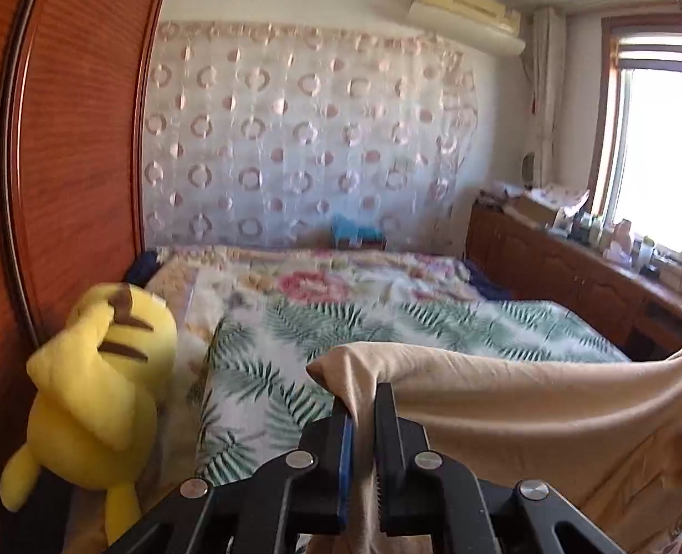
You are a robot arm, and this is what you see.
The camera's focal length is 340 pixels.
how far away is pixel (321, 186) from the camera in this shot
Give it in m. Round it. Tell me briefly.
Pixel (321, 186) is at a depth of 2.1 m.
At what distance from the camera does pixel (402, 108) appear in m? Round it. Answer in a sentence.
From the look of it, pixel (402, 108) is 2.0 m from the camera.
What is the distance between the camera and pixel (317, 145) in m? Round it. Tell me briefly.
Pixel (317, 145) has a depth from the camera of 2.0 m.
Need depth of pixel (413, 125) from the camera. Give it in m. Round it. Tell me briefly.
The camera is separated from pixel (413, 125) by 2.0 m.
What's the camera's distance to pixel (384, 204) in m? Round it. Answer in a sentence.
From the look of it, pixel (384, 204) is 2.2 m from the camera.
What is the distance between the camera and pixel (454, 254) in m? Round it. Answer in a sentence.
From the look of it, pixel (454, 254) is 2.5 m from the camera.
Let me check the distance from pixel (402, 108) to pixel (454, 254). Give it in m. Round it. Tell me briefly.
The distance of pixel (402, 108) from pixel (454, 254) is about 1.1 m.
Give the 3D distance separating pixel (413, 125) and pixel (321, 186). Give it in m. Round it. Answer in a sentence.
Pixel (321, 186) lies at a distance from pixel (413, 125) of about 0.7 m.
